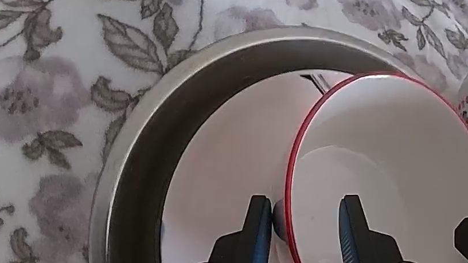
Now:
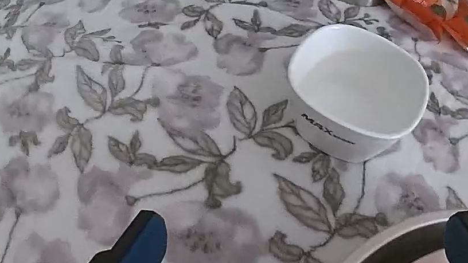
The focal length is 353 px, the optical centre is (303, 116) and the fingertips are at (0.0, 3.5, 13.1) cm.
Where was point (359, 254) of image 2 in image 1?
[184, 75]
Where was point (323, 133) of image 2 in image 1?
out of view
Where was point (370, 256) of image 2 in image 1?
[197, 76]
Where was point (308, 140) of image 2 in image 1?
out of view
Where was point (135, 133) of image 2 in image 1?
out of view
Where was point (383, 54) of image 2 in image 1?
out of view
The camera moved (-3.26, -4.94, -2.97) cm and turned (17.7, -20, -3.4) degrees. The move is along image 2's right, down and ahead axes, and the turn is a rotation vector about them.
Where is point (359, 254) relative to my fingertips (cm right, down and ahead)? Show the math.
Match in image 1: (184, 75)
Lens distortion: too large to triangulate
Depth by eye ≈ 18.5 cm
Right of the camera ≈ 3.1 cm
Down from the camera ≈ 7.7 cm
Offset = (right, down, depth) - fingertips = (3.1, 7.7, 18.5) - (0.0, 3.5, 13.1) = (3.1, 4.2, 5.4) cm
Is that point where the fingertips would close? no
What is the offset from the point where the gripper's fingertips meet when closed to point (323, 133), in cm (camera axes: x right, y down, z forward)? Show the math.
Match in image 1: out of view, so can't triangulate
Depth by eye ≈ 26.3 cm
Right of the camera = (x - centre x) · depth / focal length = (323 - 303) · 26.3 / 353 = 1.5 cm
Down from the camera = (y - centre y) · depth / focal length = (133 - 116) · 26.3 / 353 = 1.3 cm
Offset = (right, down, depth) - fingertips = (1.5, 1.3, 26.3) - (0.0, 3.5, 13.1) = (1.5, -2.2, 13.2) cm
Is that point where the fingertips would close? no
